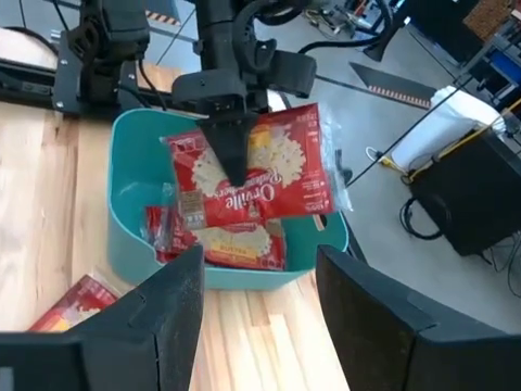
Q: sideways offset the red popcorn bag at column 294, row 186 vs gripper
(in cm)
A: 4.8 cm right
Q: Does the basket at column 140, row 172 lie closer than 22 cm to the tips of the claw?
A: no
Q: How far is the red popcorn bag at column 294, row 186 beyond where the jaws currently end, along the gripper axis, in cm?
A: approx. 21.3 cm
